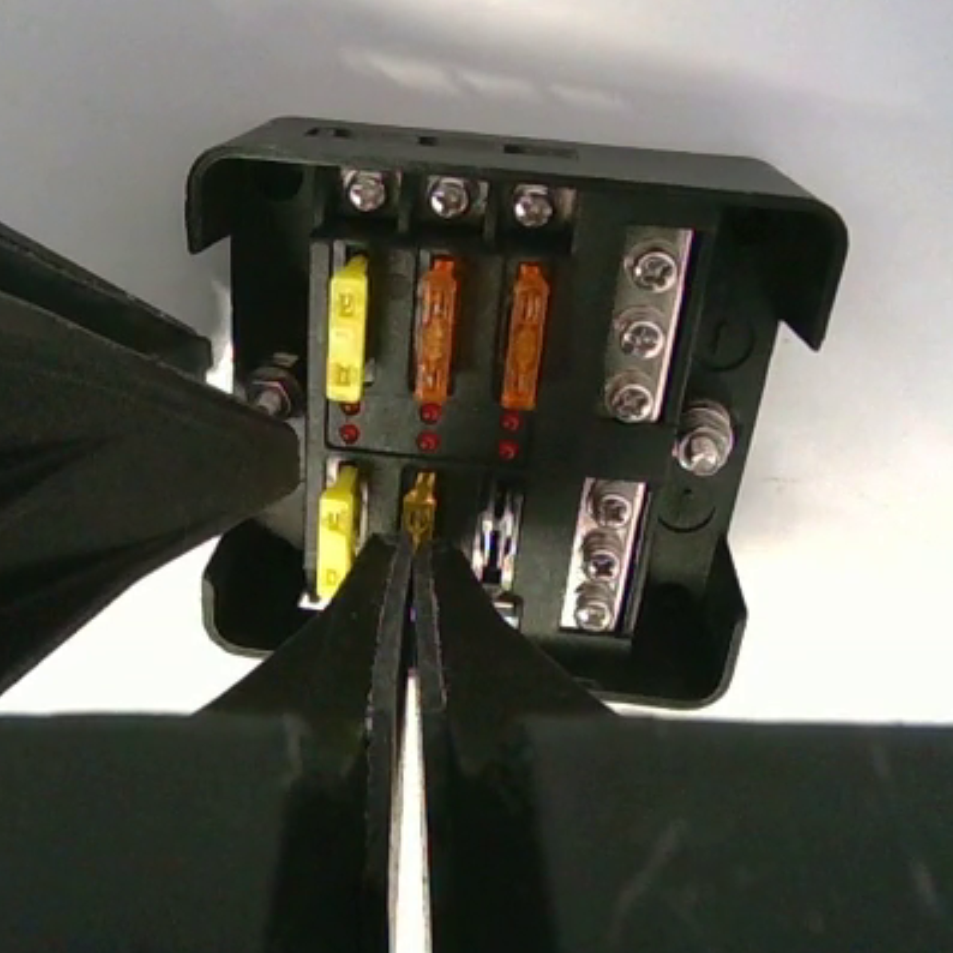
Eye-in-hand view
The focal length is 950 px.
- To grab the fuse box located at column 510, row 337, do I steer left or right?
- Right.
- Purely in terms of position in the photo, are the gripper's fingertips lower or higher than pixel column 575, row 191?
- Lower.
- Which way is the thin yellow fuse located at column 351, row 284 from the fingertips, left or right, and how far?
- Left 0.5 centimetres.
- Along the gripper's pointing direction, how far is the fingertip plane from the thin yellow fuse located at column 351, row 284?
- 1.9 centimetres.
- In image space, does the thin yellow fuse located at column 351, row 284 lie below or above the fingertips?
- Above.
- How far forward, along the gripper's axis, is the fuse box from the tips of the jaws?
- 1.5 centimetres.
